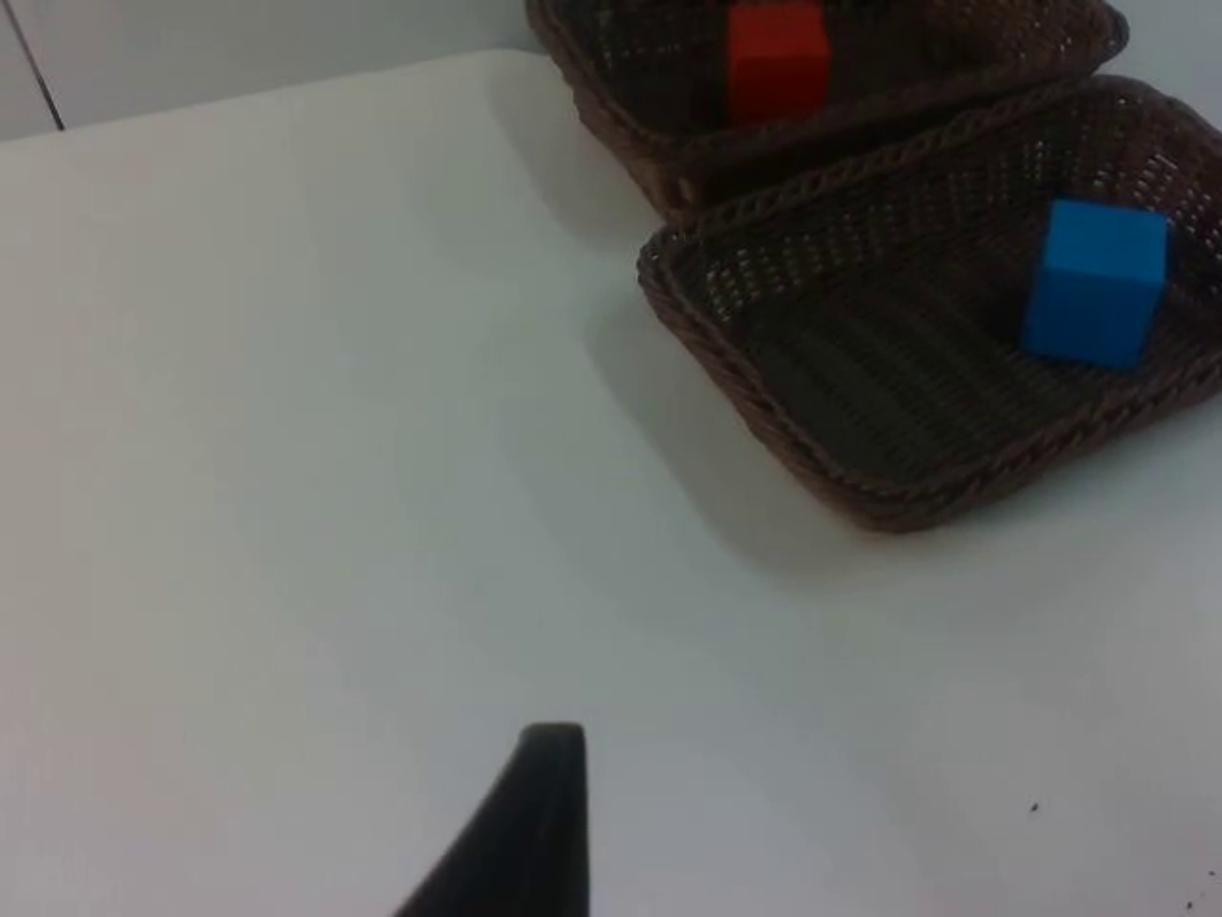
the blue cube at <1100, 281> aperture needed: 5.0 cm
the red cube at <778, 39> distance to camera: 61.9 cm
